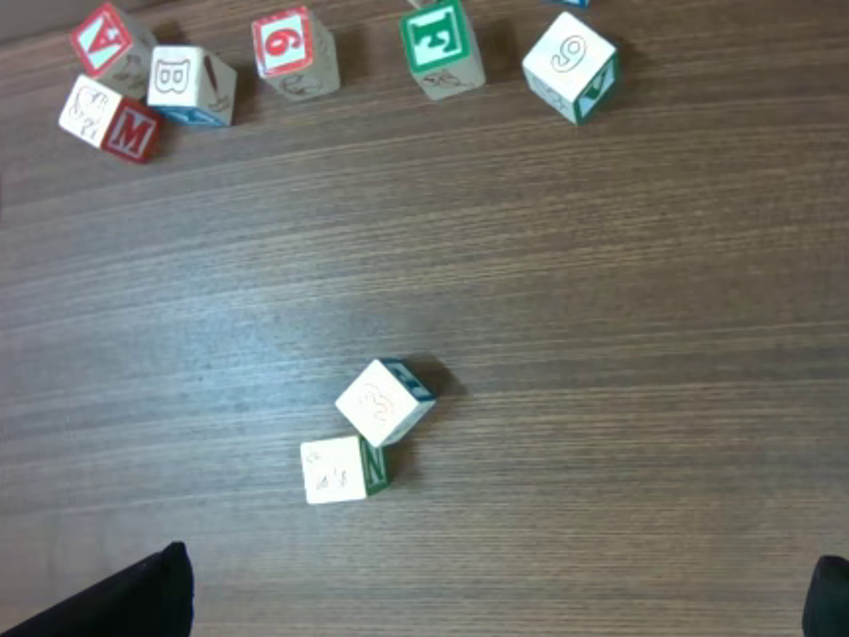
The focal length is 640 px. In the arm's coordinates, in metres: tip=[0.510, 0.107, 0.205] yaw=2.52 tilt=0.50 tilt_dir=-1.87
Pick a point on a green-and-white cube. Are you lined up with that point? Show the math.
Green-and-white cube: at (437, 32)
Spot straight below the gripper: (579, 445)
Error right in the picture ≈ -0.062 m
Error up in the picture ≈ 0.191 m
Picture right, in the arm's axes = (cos(yaw), sin(yaw)) = (cos(2.52), sin(2.52)) = (-0.813, 0.582)
Picture up, in the arm's axes = (-sin(yaw), cos(yaw)) = (-0.582, -0.813)
Move = error right × picture right + error up × picture up = -0.062 × (-0.813, 0.582) + 0.191 × (-0.582, -0.813) = (-0.061, -0.191) m
Target = tip + move = (0.510, 0.107) + (-0.061, -0.191) = (0.449, -0.084) m
Distance to move = √((-0.061)² + (-0.191)²) = 0.201 m
Lined up (within 0.02 m)? 0.201 ≥ 0.02, so no
